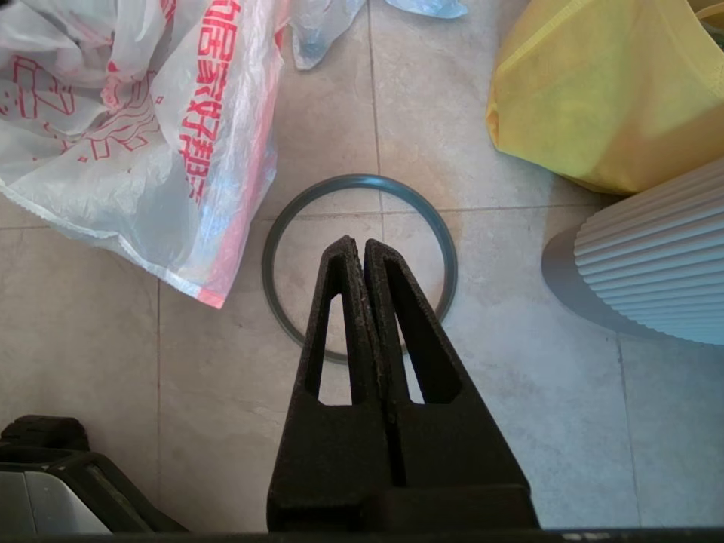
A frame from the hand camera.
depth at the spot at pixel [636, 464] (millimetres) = 642
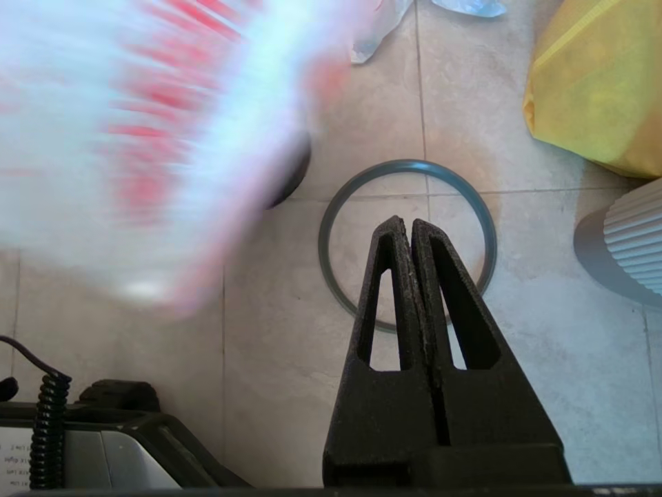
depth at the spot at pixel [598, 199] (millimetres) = 612
